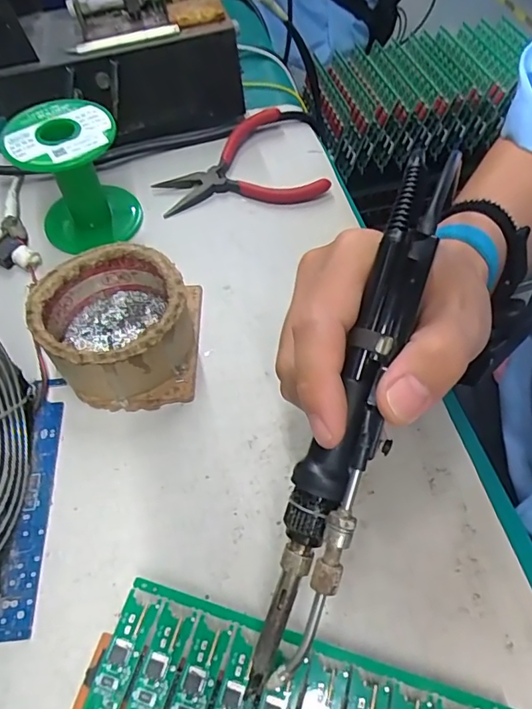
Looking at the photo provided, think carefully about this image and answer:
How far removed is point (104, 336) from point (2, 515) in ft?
0.384

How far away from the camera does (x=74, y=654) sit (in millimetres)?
220

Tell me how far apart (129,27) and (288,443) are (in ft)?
1.089

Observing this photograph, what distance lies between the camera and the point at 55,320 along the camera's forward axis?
30.2cm

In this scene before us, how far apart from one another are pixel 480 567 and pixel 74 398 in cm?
23.4

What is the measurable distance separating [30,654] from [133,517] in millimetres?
71

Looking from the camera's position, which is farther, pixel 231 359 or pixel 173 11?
pixel 173 11

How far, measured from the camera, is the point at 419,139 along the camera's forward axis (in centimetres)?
76.1

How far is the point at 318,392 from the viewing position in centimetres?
18.0

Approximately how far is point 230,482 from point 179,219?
0.205m

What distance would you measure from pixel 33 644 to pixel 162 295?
20.2cm

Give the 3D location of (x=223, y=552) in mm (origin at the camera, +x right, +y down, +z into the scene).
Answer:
(-21, 97, 242)

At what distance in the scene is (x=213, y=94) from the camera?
1.312 ft

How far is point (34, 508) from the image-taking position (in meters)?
0.254

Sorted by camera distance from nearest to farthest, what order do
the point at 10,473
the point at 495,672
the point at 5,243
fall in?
the point at 495,672 → the point at 10,473 → the point at 5,243

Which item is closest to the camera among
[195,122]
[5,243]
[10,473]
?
[10,473]

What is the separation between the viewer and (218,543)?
245mm

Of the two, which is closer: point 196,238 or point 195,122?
point 196,238

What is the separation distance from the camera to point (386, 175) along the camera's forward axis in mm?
793

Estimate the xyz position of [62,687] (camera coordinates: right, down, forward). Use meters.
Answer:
(-0.088, 0.144, 0.212)

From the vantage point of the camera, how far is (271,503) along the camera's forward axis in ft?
0.836

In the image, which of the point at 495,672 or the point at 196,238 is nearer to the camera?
the point at 495,672

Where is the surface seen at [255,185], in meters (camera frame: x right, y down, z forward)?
(-0.008, -0.125, 0.374)
